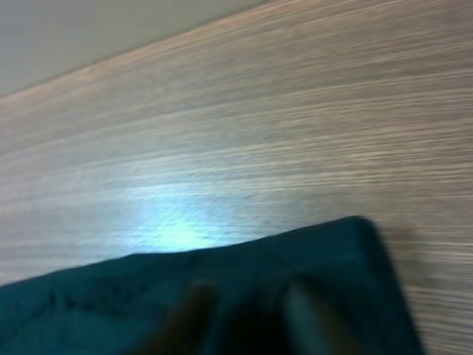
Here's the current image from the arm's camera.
fingers to the dark cloth at (x=128, y=290) forward along the gripper's axis (inches) = 4.7
the dark cloth at (x=128, y=290) side-to-side offset from the fingertips (inches) = left: 3.7
